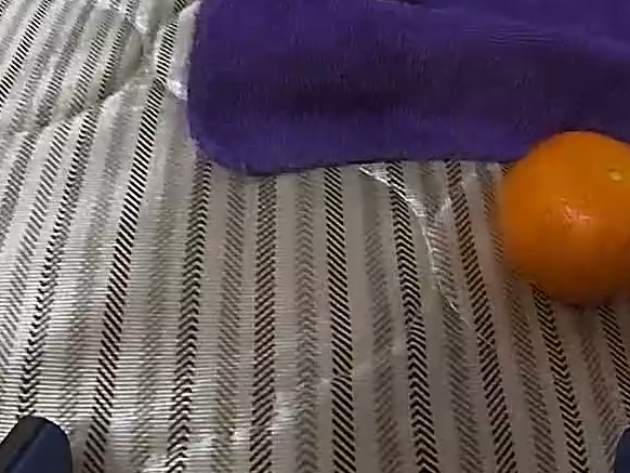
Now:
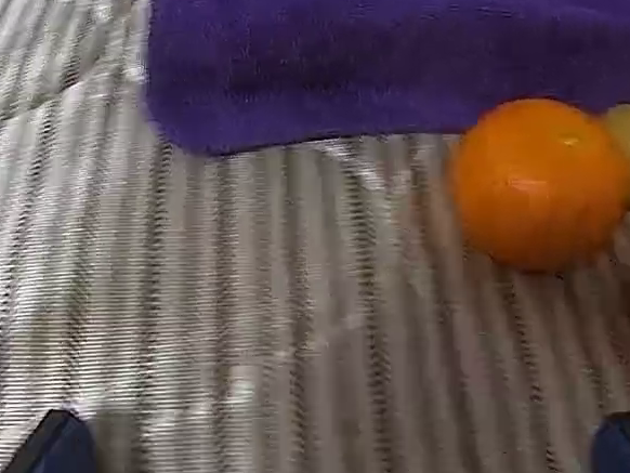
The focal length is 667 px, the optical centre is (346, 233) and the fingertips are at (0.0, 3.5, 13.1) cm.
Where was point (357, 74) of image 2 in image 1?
[401, 98]
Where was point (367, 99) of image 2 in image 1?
[410, 123]
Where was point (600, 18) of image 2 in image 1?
out of view
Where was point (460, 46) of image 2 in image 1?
[499, 73]
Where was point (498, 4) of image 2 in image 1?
[539, 33]
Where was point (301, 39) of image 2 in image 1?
[346, 60]
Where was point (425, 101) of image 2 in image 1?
[466, 128]
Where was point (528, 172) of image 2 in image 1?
[575, 204]
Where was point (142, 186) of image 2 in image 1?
[182, 203]
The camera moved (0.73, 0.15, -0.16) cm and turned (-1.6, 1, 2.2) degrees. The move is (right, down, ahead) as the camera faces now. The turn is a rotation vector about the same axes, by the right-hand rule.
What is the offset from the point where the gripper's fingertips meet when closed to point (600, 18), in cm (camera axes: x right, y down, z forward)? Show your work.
In image 1: out of view, so can't triangulate
Depth by eye ≈ 15.5 cm
Right of the camera ≈ 6.5 cm
Down from the camera ≈ -5.5 cm
Offset = (right, down, depth) - fingertips = (6.5, -5.5, 15.5) - (0.0, 3.5, 13.1) = (6.5, -9.0, 2.4) cm
Would closing now pinch that exact spot? no
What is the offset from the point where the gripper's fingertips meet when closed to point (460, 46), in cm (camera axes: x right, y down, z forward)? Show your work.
In image 1: (499, 73)
Lens distortion: too large to triangulate
Depth by eye ≈ 15.7 cm
Right of the camera ≈ 2.8 cm
Down from the camera ≈ -4.6 cm
Offset = (right, down, depth) - fingertips = (2.8, -4.6, 15.7) - (0.0, 3.5, 13.1) = (2.8, -8.1, 2.6) cm
Would closing now pinch that exact spot? no
